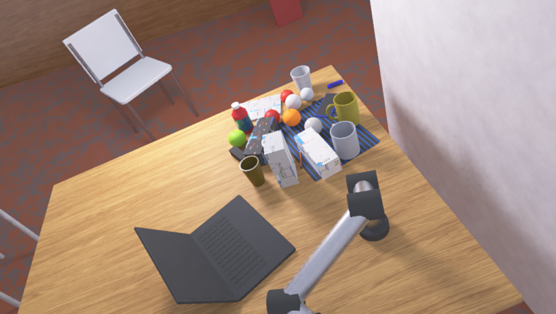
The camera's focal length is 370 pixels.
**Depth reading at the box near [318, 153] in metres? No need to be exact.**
1.2m.

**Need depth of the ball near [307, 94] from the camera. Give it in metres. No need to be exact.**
1.5m.

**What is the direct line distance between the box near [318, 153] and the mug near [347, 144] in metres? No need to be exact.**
0.1m.

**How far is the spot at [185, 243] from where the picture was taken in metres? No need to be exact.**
1.2m.

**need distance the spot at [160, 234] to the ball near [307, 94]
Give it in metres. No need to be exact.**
0.8m.

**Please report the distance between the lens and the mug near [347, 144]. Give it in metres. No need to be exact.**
1.2m.

